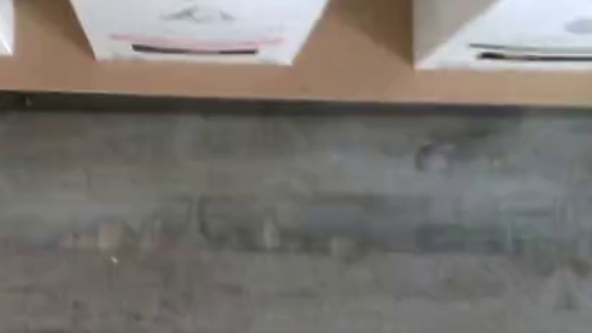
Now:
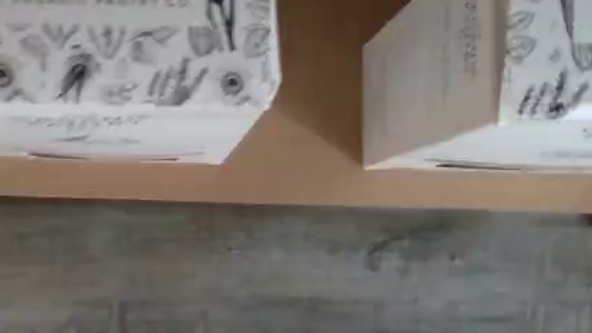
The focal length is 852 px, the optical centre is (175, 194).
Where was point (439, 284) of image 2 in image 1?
[480, 182]
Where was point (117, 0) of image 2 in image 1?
out of view
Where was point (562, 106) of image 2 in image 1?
out of view
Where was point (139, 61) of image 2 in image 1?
out of view
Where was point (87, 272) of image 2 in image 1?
[170, 172]
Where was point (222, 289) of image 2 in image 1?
[288, 187]
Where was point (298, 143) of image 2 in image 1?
[358, 47]
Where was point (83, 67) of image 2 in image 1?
out of view
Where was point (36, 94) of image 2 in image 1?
out of view
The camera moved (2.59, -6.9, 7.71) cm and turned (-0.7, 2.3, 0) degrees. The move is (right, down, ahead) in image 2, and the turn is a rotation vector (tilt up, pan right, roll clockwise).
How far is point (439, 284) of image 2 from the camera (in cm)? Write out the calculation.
Same point in image 1: (480, 182)
Lens distortion: small
Corrected for the turn = (480, 182) rotated by (0.7, -2.3, 0) degrees = (442, 172)
Disparity in y = 172 − 284 = -112 px
Pixels from centre = 172 − 194 = -22 px
Depth = (focal length × move down − pixels from centre × move ahead) / disparity = (852 × (-6.9) − (-22) × 7.71) / (-112) = (-5878.8 − (-169.62)) / (-112) = -5709.18 / (-112) = 51.0 cm
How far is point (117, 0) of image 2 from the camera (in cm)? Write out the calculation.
Same point in image 1: out of view, so can't triangulate
Depth by eye ≈ 26.0 cm
